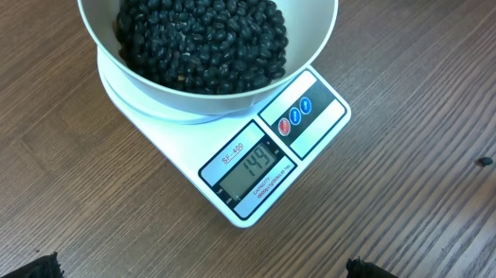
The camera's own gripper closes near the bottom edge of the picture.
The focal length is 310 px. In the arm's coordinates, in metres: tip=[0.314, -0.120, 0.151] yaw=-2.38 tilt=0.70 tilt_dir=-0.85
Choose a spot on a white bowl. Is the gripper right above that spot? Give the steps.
White bowl: at (309, 9)
Spot straight below the gripper: (202, 255)
Error right in the image ~ 0.075 m
Error up in the image ~ 0.179 m
Image right, in the arm's axes = (cos(yaw), sin(yaw)) = (cos(-2.38), sin(-2.38)) = (-0.724, -0.690)
Image up, in the arm's axes = (-sin(yaw), cos(yaw)) = (0.690, -0.724)
Move = error right * image right + error up * image up = 0.075 * (-0.724, -0.690) + 0.179 * (0.690, -0.724) = (0.069, -0.181) m
Target = tip + move = (0.314, -0.120) + (0.069, -0.181) = (0.383, -0.301) m
Length of the move = sqrt(0.069**2 + (-0.181)**2) = 0.194 m
Lined up (within 0.02 m)? 0.194 >= 0.02, so no
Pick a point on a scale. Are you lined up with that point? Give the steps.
Scale: at (243, 151)
Spot straight below the gripper: (202, 255)
Error right in the image ~ 0.033 m
Error up in the image ~ 0.084 m
Image right, in the arm's axes = (cos(yaw), sin(yaw)) = (cos(-2.38), sin(-2.38)) = (-0.724, -0.690)
Image up, in the arm's axes = (-sin(yaw), cos(yaw)) = (0.690, -0.724)
Move = error right * image right + error up * image up = 0.033 * (-0.724, -0.690) + 0.084 * (0.690, -0.724) = (0.034, -0.084) m
Target = tip + move = (0.314, -0.120) + (0.034, -0.084) = (0.348, -0.204) m
Length of the move = sqrt(0.034**2 + (-0.084)**2) = 0.091 m
Lined up (within 0.02 m)? 0.091 >= 0.02, so no
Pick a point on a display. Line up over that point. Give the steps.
Display: at (258, 162)
Spot straight below the gripper: (202, 255)
Error right in the image ~ 0.045 m
Error up in the image ~ 0.076 m
Image right, in the arm's axes = (cos(yaw), sin(yaw)) = (cos(-2.38), sin(-2.38)) = (-0.724, -0.690)
Image up, in the arm's axes = (-sin(yaw), cos(yaw)) = (0.690, -0.724)
Move = error right * image right + error up * image up = 0.045 * (-0.724, -0.690) + 0.076 * (0.690, -0.724) = (0.020, -0.086) m
Target = tip + move = (0.314, -0.120) + (0.020, -0.086) = (0.334, -0.206) m
Length of the move = sqrt(0.020**2 + (-0.086)**2) = 0.088 m
Already lined up (within 0.02 m)? 0.088 >= 0.02, so no
